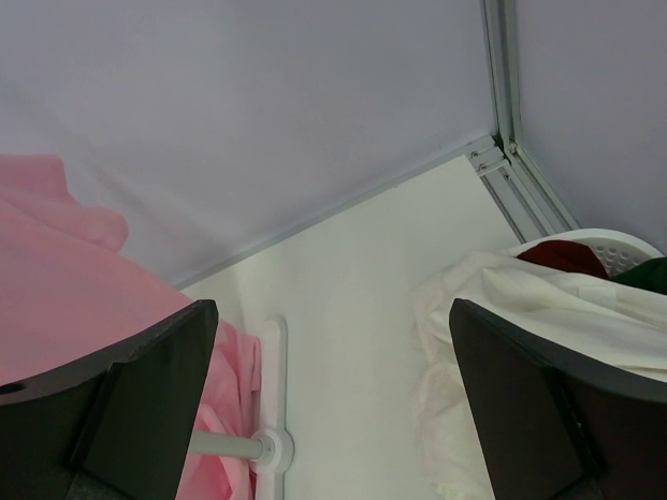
pixel (437, 61) camera range: 0.556 m.
depth of pixel (277, 28): 0.473 m.
viewer distance to pixel (83, 155): 0.540 m.
viewer distance to pixel (566, 414): 0.076 m.
viewer distance to pixel (503, 362): 0.105 m.
viewer distance to pixel (122, 208): 0.627 m.
